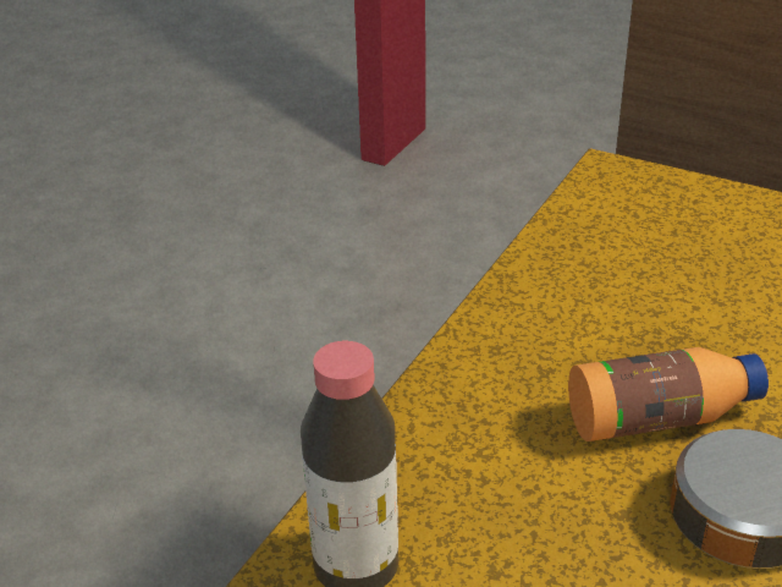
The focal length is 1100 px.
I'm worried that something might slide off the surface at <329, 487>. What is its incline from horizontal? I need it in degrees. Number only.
90
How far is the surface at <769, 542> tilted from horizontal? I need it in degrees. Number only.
89
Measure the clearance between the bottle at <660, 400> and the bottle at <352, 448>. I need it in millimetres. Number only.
143
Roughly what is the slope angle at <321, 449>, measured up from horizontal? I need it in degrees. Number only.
70
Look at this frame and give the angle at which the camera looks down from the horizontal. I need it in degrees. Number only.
36
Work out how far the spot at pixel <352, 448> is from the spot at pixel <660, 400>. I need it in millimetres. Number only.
230
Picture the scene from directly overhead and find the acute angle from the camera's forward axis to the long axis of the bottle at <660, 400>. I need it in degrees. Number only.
80
